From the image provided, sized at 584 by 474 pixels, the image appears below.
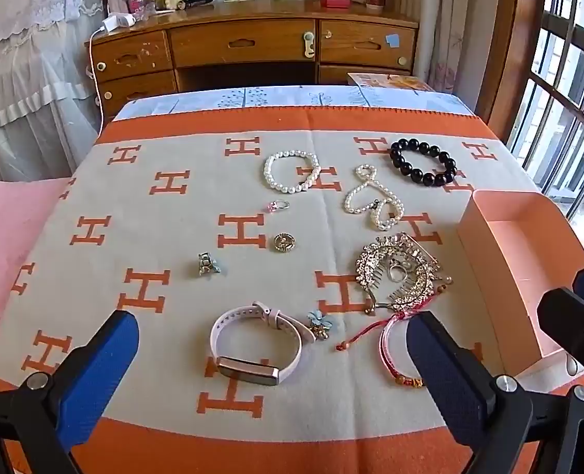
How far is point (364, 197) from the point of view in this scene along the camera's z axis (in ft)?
1.105

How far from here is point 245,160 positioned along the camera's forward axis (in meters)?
0.381

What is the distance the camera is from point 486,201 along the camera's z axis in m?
0.287

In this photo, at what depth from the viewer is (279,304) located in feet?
0.829

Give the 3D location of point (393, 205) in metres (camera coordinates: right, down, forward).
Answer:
(0.109, -0.033, 0.328)

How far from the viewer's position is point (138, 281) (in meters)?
0.263

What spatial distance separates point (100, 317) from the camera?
23.6cm

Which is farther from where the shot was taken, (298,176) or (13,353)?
(298,176)

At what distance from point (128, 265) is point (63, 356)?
110 millimetres

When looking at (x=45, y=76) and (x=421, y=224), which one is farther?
(x=45, y=76)

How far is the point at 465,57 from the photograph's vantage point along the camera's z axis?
0.823m

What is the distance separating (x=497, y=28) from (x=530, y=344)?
90.0 centimetres

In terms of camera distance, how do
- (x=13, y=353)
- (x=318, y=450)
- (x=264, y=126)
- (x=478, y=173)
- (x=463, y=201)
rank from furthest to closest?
(x=264, y=126) > (x=478, y=173) > (x=463, y=201) > (x=13, y=353) > (x=318, y=450)

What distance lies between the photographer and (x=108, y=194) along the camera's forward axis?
34.2 cm

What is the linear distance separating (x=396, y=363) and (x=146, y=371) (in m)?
0.188

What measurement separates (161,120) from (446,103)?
0.517 meters

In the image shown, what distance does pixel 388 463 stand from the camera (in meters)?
0.167

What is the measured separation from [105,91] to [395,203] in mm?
1157

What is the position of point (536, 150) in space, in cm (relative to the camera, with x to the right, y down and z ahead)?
(71.0, -23.5, 69.2)

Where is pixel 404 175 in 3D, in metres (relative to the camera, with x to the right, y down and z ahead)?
(0.137, -0.073, 0.364)

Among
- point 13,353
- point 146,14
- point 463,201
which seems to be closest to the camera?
point 13,353

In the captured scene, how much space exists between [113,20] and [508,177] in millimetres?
1303

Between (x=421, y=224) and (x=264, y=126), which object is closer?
(x=421, y=224)
